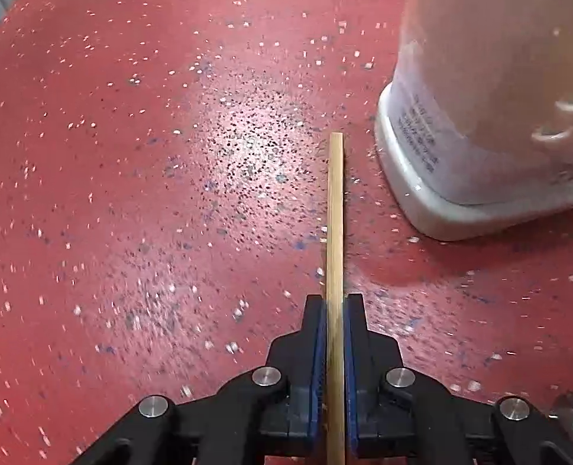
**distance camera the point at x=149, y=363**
approx. 11.8 cm

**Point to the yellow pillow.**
I don't see any yellow pillow in this image.

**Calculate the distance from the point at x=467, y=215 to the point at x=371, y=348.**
approx. 5.5 cm

